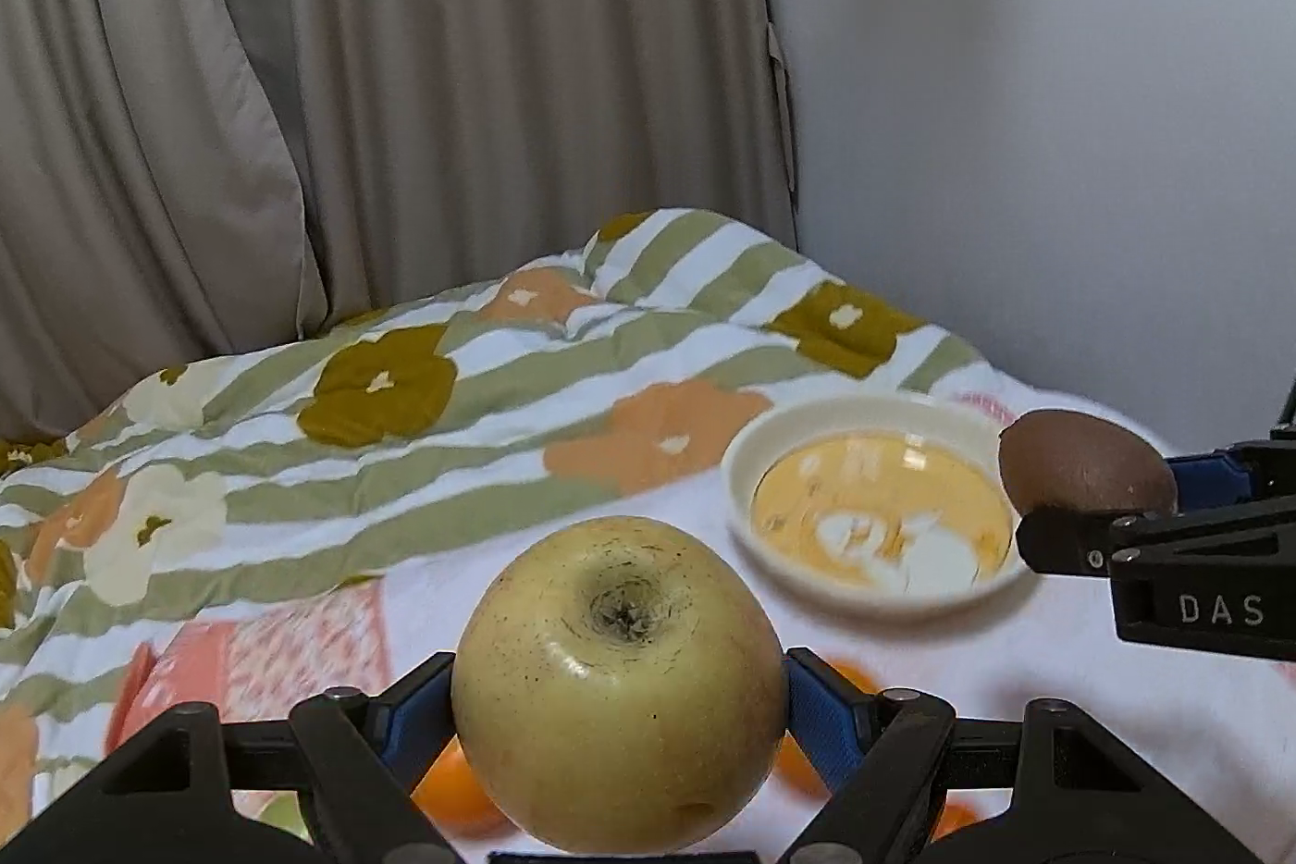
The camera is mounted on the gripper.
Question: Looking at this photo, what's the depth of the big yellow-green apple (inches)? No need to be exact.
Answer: 4 inches, roughly.

